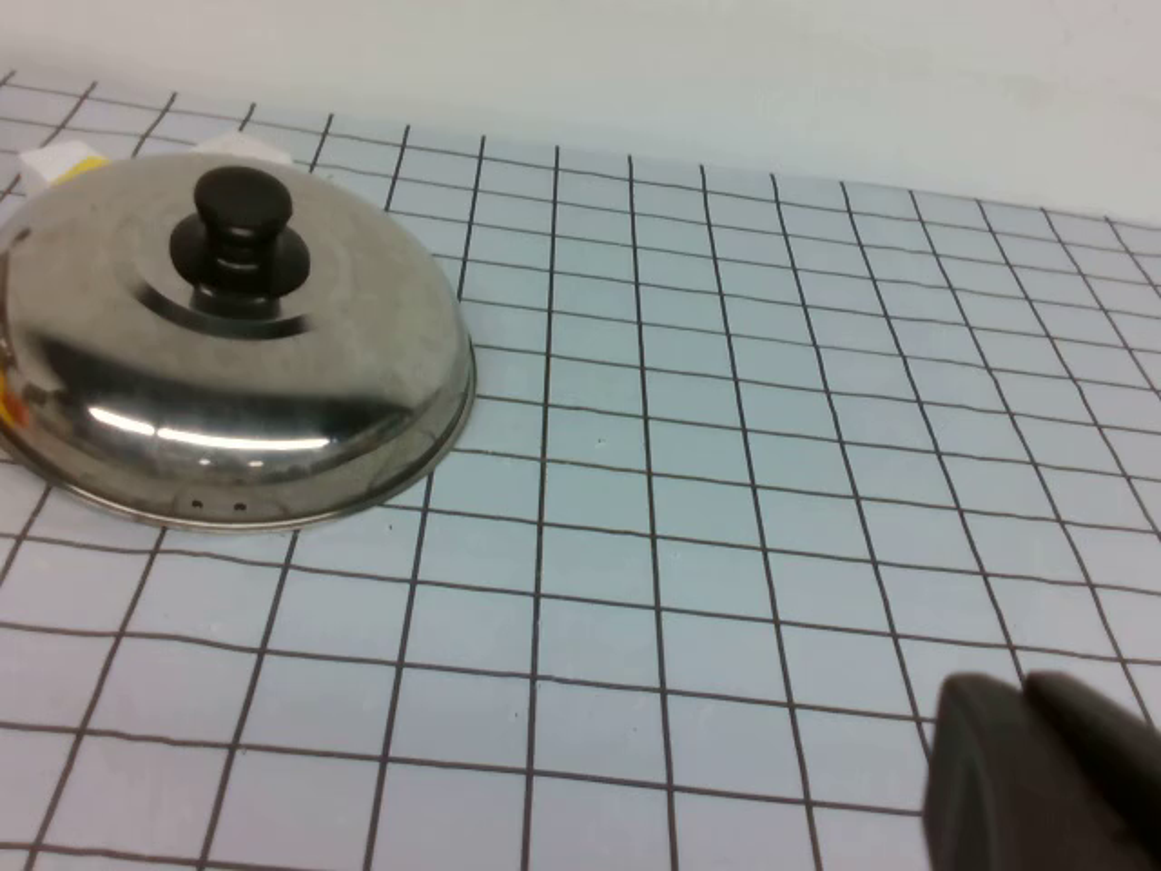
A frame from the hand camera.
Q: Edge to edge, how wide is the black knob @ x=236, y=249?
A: About 4.9 centimetres
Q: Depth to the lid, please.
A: About 44.3 centimetres
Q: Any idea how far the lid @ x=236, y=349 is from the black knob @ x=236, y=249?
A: About 4.0 centimetres
